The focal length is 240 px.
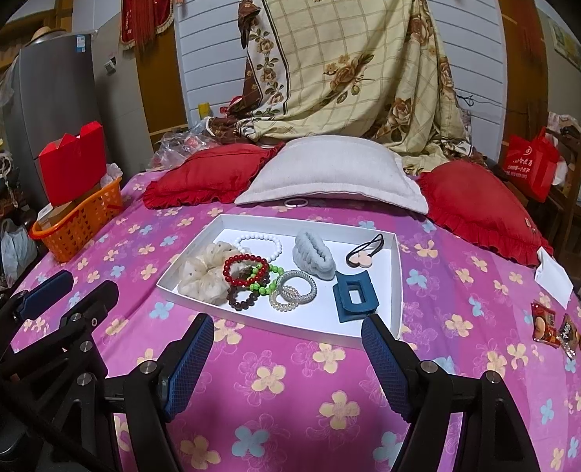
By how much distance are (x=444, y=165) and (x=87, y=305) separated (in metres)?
0.752

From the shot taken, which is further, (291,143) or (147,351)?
(291,143)

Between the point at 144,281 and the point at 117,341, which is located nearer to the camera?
the point at 117,341

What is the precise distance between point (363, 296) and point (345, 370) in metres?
0.100

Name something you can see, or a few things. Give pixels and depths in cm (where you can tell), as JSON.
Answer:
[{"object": "orange basket", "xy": [75, 220]}, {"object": "silver coil ring", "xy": [297, 286]}, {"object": "mouse hair tie", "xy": [365, 256]}, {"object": "cream scrunchie", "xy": [203, 274], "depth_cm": 33.6}, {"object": "green bead bracelet", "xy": [266, 279]}, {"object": "white pearl bracelet", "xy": [258, 243]}]

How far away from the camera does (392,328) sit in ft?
0.864

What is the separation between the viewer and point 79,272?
397 millimetres

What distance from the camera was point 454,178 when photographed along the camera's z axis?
48.3 centimetres

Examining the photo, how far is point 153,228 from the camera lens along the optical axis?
1.706 feet

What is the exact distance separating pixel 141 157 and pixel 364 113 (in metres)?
1.491

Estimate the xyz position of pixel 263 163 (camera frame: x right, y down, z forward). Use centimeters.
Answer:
(-6.6, -18.0, 58.1)

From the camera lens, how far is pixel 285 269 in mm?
374

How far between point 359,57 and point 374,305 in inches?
38.14

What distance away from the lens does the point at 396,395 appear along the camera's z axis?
0.064 meters

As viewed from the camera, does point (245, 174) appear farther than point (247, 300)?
Yes

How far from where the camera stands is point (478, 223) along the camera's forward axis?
0.401m

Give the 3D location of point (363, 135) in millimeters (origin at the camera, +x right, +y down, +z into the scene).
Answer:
(307, -425, 927)

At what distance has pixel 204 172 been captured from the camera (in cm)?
61.1
